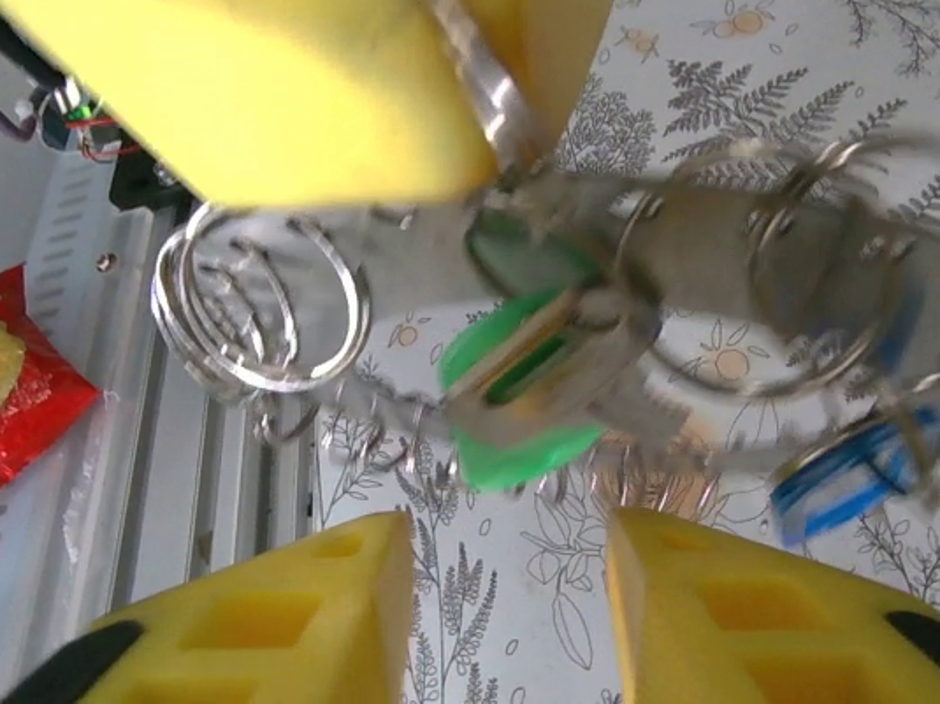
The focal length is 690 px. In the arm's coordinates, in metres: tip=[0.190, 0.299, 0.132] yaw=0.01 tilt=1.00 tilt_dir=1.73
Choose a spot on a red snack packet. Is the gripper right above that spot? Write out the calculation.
Red snack packet: at (50, 395)
Where the gripper would land: (604, 621)
Offset right in the image: about -0.203 m
Offset up in the image: about 0.083 m
Image right, in the arm's axes = (cos(yaw), sin(yaw)) = (cos(0.01), sin(0.01)) = (1.000, 0.010)
Image up, in the arm's axes = (-sin(yaw), cos(yaw)) = (-0.010, 1.000)
Move = offset right * image right + offset up * image up = -0.203 * (1.000, 0.010) + 0.083 * (-0.010, 1.000) = (-0.204, 0.081) m
Goal = tip + move = (0.190, 0.299) + (-0.204, 0.081) = (-0.014, 0.380) m
Distance to move = sqrt((-0.204)^2 + 0.081^2) = 0.219 m
Lined up (within 0.02 m)? 0.219 >= 0.02, so no
